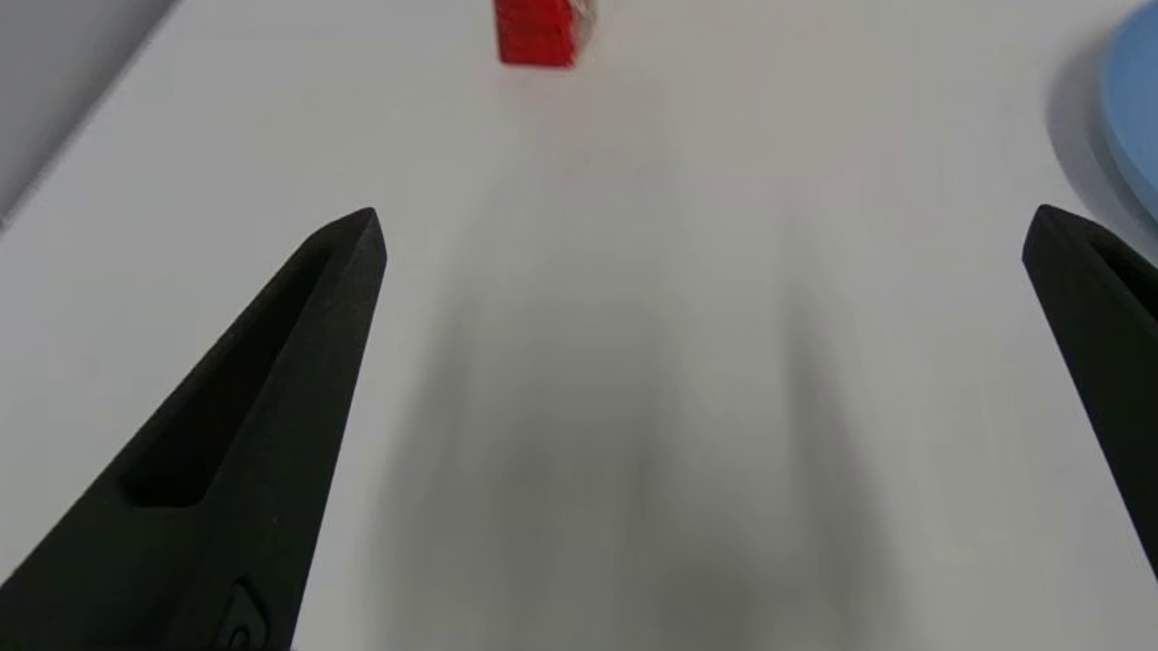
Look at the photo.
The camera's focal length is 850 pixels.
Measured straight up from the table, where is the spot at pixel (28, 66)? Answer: 2.5 cm
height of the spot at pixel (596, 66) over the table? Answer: 0.0 cm
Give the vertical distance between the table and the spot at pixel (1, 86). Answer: 2.8 cm
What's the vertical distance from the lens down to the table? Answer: 21.2 cm
